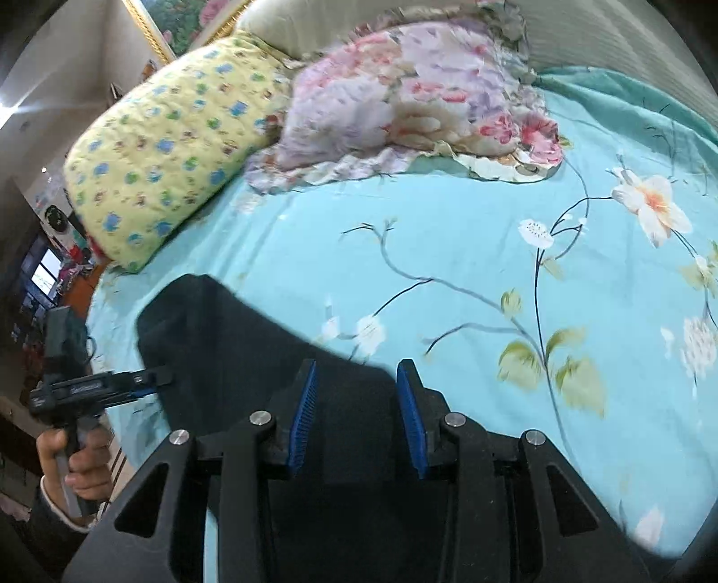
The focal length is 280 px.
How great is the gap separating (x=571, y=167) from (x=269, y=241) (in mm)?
362

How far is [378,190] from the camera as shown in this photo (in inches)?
11.45

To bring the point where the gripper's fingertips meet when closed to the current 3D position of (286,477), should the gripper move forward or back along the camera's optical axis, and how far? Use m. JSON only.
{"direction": "back", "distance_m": 0.065}

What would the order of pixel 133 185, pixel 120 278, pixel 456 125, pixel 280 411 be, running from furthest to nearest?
pixel 120 278, pixel 133 185, pixel 456 125, pixel 280 411

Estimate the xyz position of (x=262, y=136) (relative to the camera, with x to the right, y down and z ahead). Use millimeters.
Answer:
(-173, -289, 423)

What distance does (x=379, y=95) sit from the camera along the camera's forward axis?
10.87 inches

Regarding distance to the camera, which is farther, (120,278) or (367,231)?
(120,278)

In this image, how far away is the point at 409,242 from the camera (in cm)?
23.5

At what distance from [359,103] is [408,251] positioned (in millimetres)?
222

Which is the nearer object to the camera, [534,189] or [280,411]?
[280,411]

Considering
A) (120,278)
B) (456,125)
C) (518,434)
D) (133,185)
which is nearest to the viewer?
(518,434)

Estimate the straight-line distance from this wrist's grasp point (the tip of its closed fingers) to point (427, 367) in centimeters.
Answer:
6.2

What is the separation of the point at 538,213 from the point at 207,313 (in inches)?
12.43

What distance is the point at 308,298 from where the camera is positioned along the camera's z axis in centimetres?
24.5

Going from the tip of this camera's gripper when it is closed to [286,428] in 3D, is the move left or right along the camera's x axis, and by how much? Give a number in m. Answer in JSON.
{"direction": "left", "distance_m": 0.023}

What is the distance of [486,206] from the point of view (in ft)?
0.728

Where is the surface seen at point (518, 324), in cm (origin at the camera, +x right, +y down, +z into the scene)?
(10.6, 2.0, 15.9)

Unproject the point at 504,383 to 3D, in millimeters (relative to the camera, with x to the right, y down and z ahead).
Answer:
(89, 54, 144)

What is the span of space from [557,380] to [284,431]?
6.04 inches

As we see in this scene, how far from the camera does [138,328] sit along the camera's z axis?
0.251 m

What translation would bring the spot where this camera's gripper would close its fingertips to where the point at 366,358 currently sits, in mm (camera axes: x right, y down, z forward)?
(5, 9, 63)

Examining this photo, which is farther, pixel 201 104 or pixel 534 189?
pixel 201 104

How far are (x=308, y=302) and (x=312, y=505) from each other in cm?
16.6

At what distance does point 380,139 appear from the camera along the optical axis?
1.013 ft

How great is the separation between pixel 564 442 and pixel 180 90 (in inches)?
27.30

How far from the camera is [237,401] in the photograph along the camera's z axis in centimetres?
17.7

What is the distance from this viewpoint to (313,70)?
0.345 m
